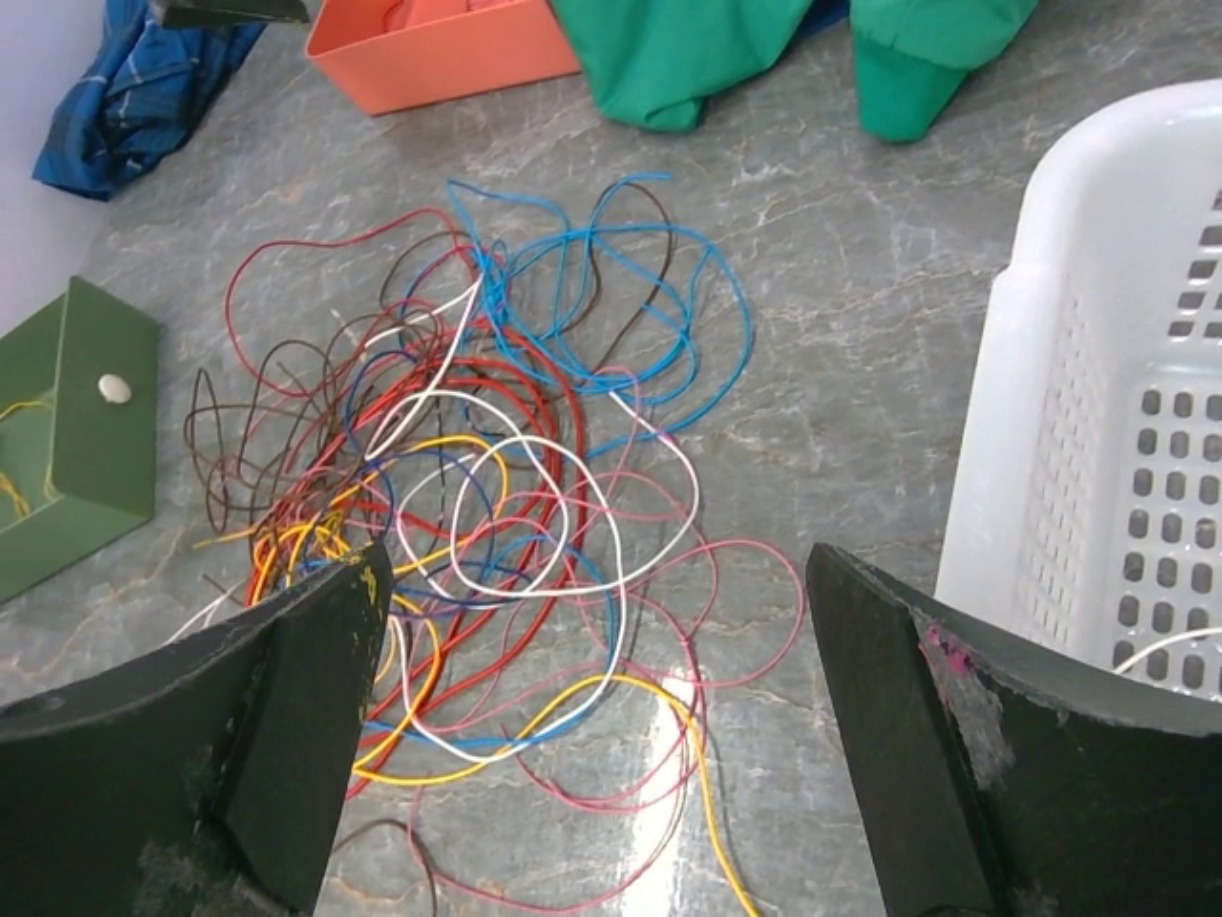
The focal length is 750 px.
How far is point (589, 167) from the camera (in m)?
0.445
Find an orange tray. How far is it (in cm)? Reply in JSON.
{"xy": [409, 52], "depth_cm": 48.6}
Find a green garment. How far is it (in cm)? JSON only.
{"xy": [655, 56], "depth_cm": 39.4}
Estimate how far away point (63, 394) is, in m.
0.480
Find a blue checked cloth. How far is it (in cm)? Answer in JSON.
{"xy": [134, 109], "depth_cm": 64.0}
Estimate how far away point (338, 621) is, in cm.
12.1
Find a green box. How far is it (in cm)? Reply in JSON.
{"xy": [79, 453], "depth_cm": 47.1}
